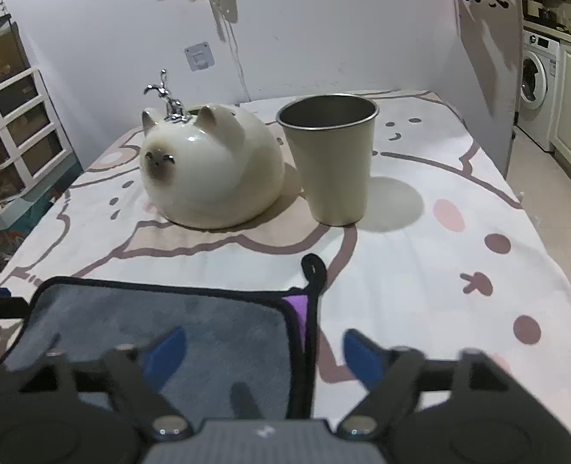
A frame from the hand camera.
[request] Tell me the distance between the surface at (439, 36) and the surface at (383, 117). No need to be exact.
[reply] 24 cm.
[request] How far back from the lens is the surface at (27, 206)? No need to be exact.
[reply] 61 cm.
[request] Can you tell how far the surface at (464, 87) is from the camera? No need to be exact.
[reply] 53 cm.
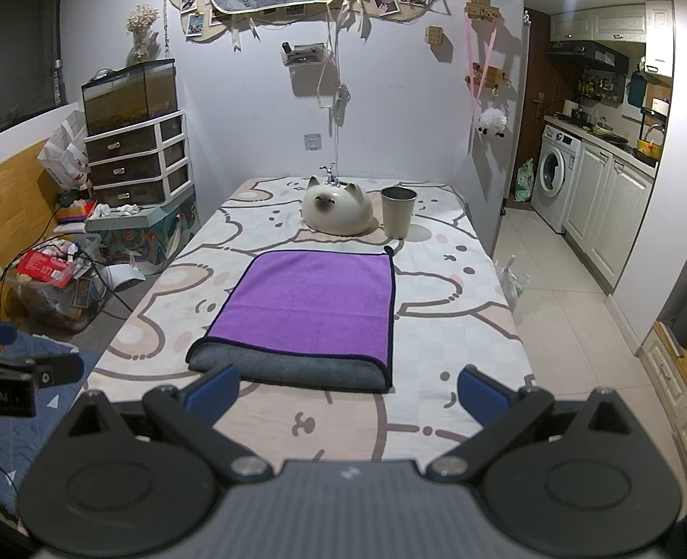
[request] Tell me the distance between the surface at (331, 292) and the surface at (266, 142). No need to be exact.
[reply] 73 cm.
[request] How far back from the lens is the surface at (266, 142)? No need to be exact.
[reply] 108 cm.
[request] Can you tell how far the surface at (495, 220) is from the camera? No need to be exact.
[reply] 114 cm.
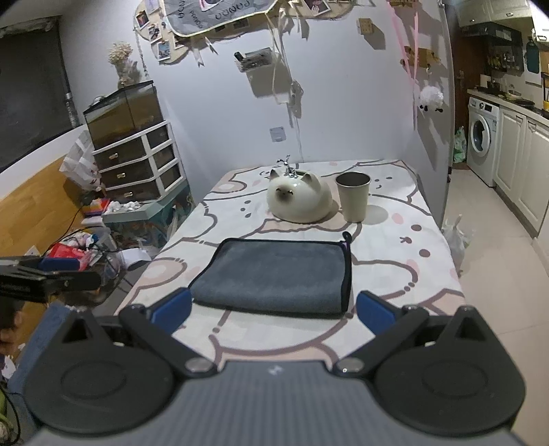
[request] Tell me the distance between the surface at (124, 240) and the surface at (395, 227). No need to be exact.
[reply] 110 cm.
[request] How far back from the lens is the surface at (72, 182)? No need to be exact.
[reply] 98 cm.
[request] Can you tell how far the surface at (395, 227) is from the camera? No need to be exact.
[reply] 54 cm.
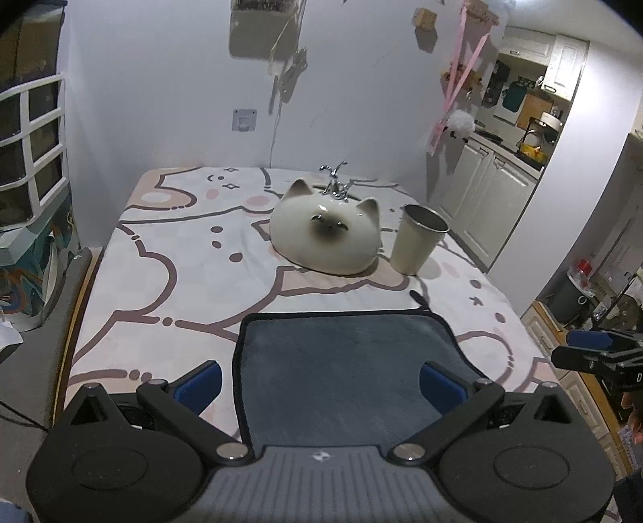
[request] Tell me the distance between the surface at (195, 79) and the surface at (547, 324). No need to be exact.
[reply] 203 cm.
[request] How far back from the lens is the surface at (68, 349)? No need to be exact.
[reply] 48 cm.
[request] Can you tell how far the surface at (547, 324) is from the camera? No need to be exact.
[reply] 145 cm.
